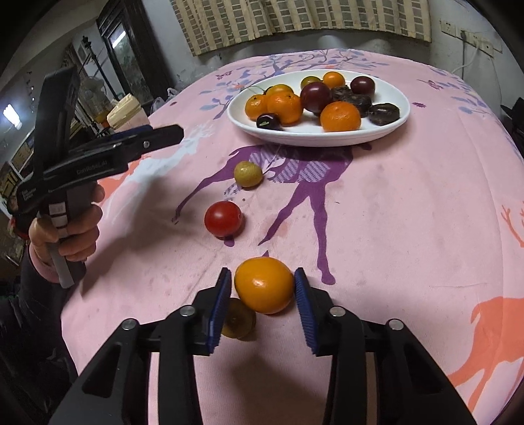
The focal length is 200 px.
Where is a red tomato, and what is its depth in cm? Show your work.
Position in the image: (223, 218)
Opposite edges: (208, 208), (240, 231)
Apparent size = sqrt((240 - 208)**2 + (231 - 208)**2) = 39 px
Physical size ~ 3.2 cm
Distance = focal length * physical size / apparent size = 200 * 3.2 / 39 = 16.4 cm
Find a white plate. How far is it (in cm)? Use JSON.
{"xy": [397, 125], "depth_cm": 15.1}
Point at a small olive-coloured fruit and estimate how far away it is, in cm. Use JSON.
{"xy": [239, 318], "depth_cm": 10.7}
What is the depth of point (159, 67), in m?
1.10
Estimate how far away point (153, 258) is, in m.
0.17
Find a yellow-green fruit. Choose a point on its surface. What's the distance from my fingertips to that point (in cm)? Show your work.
Where the fingertips would meet: pixel (264, 278), depth ~ 12.9 cm
Yellow-green fruit: pixel (248, 173), depth ~ 18.1 cm
Ahead = object depth - fingertip depth = 18.1 - 12.9 = 5.2 cm
Right of the fingertips ~ -1.5 cm
Down from the fingertips ~ -8.1 cm
Total distance = sqrt(ahead**2 + right**2 + down**2) = sqrt(5.2**2 + (-1.5)**2 + (-8.1)**2) = 9.7 cm
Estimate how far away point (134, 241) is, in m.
0.20
